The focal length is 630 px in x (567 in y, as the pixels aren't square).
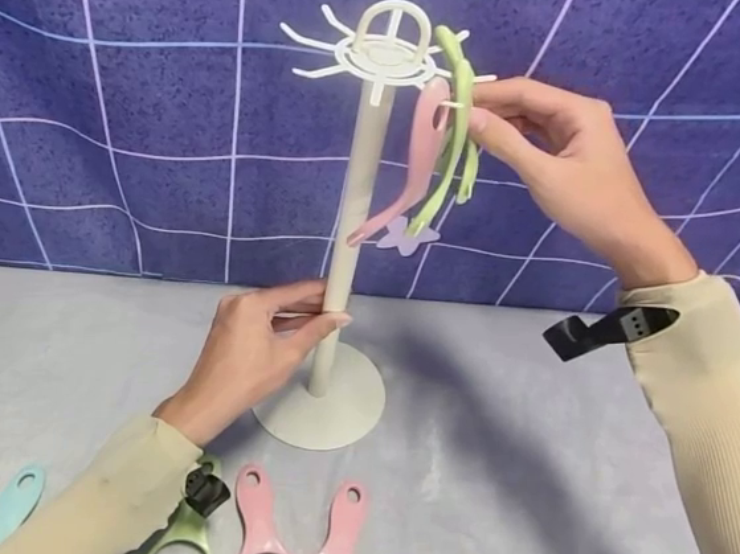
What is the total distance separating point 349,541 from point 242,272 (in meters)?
0.310

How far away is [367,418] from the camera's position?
24.21 inches

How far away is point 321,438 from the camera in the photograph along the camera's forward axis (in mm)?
594

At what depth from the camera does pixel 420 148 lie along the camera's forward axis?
0.326m

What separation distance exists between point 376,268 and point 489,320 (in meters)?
0.151

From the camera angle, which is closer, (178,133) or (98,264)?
(178,133)

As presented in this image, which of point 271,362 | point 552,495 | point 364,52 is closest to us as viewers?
point 364,52

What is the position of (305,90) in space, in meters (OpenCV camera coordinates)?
(-0.052, -0.165, 0.499)

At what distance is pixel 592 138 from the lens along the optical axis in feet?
1.240

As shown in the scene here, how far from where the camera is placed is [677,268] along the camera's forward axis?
0.381 meters

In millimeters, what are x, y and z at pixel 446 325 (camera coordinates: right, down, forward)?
(83, 60, 718)

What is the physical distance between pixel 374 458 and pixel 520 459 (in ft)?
0.462

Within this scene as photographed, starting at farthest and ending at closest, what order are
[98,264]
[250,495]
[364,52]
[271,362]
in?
[98,264], [250,495], [271,362], [364,52]

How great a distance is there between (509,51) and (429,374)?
0.359 meters

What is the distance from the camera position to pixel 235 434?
0.583 metres

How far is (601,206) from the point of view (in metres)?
0.371

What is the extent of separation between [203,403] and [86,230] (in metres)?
0.293

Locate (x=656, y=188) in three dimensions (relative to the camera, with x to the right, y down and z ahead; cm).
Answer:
(23.6, -8.2, 55.3)

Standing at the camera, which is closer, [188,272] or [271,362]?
[271,362]

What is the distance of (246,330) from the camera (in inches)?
17.91

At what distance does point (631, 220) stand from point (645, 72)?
15.1cm

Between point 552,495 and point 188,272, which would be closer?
point 552,495

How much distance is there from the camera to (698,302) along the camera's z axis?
374 millimetres
